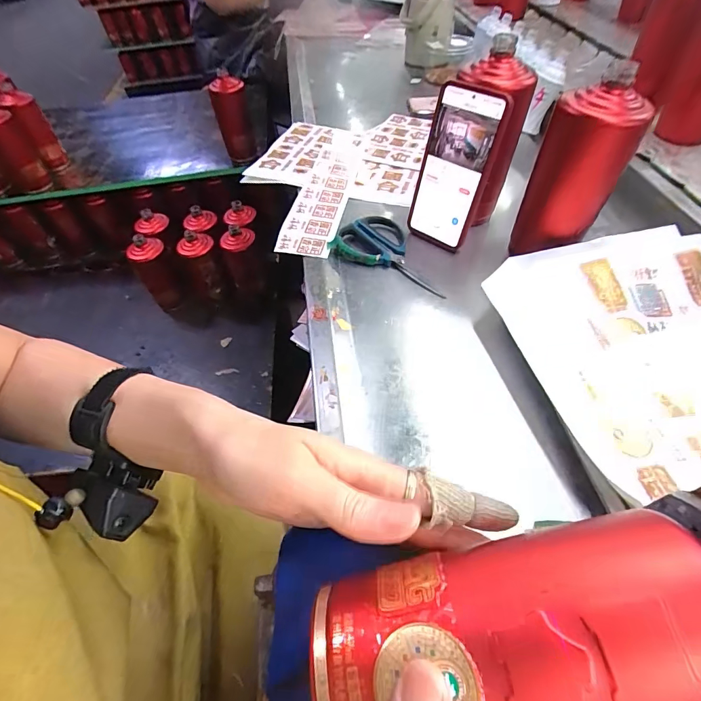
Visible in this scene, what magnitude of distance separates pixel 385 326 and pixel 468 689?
0.317 m

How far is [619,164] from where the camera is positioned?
1.271 ft

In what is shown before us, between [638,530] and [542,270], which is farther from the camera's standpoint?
[542,270]

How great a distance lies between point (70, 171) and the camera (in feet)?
3.452

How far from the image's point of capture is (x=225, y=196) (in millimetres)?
1144

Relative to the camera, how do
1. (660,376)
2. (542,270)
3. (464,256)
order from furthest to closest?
(464,256) > (542,270) > (660,376)

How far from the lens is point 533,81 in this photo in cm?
43.0

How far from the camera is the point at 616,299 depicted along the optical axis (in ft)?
1.355

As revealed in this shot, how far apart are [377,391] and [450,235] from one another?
9.65 inches

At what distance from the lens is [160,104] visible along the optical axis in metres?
1.369

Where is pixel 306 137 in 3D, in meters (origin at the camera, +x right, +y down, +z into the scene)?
(-0.077, -0.377, 0.699)

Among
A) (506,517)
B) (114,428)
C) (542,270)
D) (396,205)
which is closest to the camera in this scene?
(506,517)

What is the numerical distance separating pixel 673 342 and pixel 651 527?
29.6 centimetres

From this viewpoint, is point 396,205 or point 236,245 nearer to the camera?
point 396,205

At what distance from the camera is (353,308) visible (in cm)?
44.1

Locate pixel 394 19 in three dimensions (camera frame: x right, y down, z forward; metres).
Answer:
(0.136, -1.009, 1.206)

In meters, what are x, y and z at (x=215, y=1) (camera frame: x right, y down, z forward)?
(-0.407, -1.053, 1.189)

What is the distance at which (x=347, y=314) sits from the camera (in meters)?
0.435

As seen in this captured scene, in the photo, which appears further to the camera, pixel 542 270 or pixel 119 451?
pixel 542 270

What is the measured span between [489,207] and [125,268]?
107.9 centimetres

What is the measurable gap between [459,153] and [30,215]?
47.73 inches

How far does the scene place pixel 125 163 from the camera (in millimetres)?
1209

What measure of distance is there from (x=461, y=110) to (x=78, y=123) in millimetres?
1448
